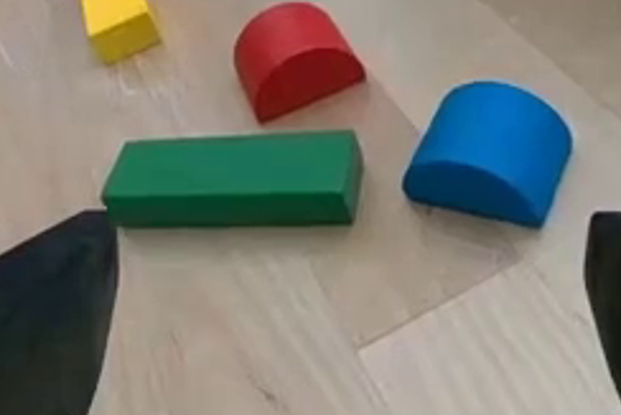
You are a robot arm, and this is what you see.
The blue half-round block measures 36 mm across.
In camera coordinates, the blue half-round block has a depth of 203 mm.
